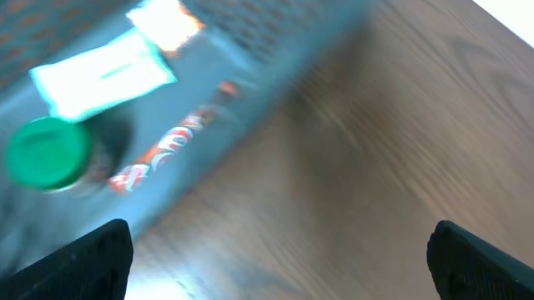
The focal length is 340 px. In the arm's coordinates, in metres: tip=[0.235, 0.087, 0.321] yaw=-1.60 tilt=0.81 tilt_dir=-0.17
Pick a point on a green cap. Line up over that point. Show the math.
Green cap: pixel (45, 152)
Spot straight below the gripper: (232, 240)
Error right in the picture ≈ -0.173 m
Error up in the picture ≈ 0.070 m
Picture right, in the arm's axes = (cos(yaw), sin(yaw)) = (cos(-1.60), sin(-1.60)) = (-0.029, -1.000)
Picture up, in the arm's axes = (-sin(yaw), cos(yaw)) = (1.000, -0.029)
Move = error right · picture right + error up · picture up = -0.173 · (-0.029, -1.000) + 0.070 · (1.000, -0.029) = (0.075, 0.171) m
Goal = tip + move = (0.235, 0.087) + (0.075, 0.171) = (0.310, 0.258) m
Length of the move = √(0.075² + 0.171²) = 0.187 m
Lined up to begin with (within 0.02 m)? 0.187 ≥ 0.02, so no
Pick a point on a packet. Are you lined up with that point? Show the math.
Packet: pixel (103, 76)
Spot straight below the gripper: (232, 240)
Error right in the picture ≈ -0.163 m
Error up in the picture ≈ 0.179 m
Picture right, in the arm's axes = (cos(yaw), sin(yaw)) = (cos(-1.60), sin(-1.60)) = (-0.029, -1.000)
Picture up, in the arm's axes = (-sin(yaw), cos(yaw)) = (1.000, -0.029)
Move = error right · picture right + error up · picture up = -0.163 · (-0.029, -1.000) + 0.179 · (1.000, -0.029) = (0.184, 0.158) m
Goal = tip + move = (0.235, 0.087) + (0.184, 0.158) = (0.419, 0.245) m
Length of the move = √(0.184² + 0.158²) = 0.243 m
Lined up (within 0.02 m)? 0.243 ≥ 0.02, so no
